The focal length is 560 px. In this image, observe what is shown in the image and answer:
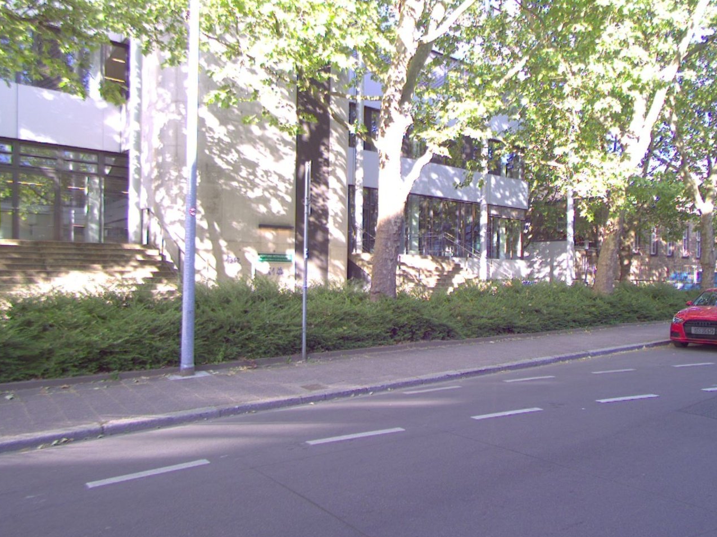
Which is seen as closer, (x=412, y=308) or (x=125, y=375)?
(x=125, y=375)

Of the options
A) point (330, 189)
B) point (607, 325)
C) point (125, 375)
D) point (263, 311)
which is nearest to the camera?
point (125, 375)

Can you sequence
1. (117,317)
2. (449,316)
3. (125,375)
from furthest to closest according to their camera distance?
(449,316)
(117,317)
(125,375)

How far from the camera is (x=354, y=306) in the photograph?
10.9m

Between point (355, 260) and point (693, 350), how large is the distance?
39.3 ft

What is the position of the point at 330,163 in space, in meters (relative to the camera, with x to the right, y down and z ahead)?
(-0.96, -3.54, 19.55)

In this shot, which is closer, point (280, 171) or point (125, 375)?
point (125, 375)

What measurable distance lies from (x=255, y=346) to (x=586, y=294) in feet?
37.0

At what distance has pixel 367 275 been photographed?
1327 centimetres

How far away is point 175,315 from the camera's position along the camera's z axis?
8.74m

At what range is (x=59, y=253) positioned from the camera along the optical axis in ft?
47.9

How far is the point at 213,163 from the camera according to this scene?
55.7 ft

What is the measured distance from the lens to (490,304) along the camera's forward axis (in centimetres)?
1327

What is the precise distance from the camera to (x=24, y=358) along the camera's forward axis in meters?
7.37

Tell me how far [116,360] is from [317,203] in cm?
1209

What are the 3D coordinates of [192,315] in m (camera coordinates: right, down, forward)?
(-2.37, 0.65, 8.06)

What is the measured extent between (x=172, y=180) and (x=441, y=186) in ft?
53.8

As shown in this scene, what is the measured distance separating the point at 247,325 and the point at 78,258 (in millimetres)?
7500

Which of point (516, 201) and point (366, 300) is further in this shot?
point (516, 201)

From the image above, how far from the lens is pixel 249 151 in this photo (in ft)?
58.0

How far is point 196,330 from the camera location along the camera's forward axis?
29.5 ft

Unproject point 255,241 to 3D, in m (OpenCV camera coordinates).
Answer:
(-3.24, -0.83, 17.81)

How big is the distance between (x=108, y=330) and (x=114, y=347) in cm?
39
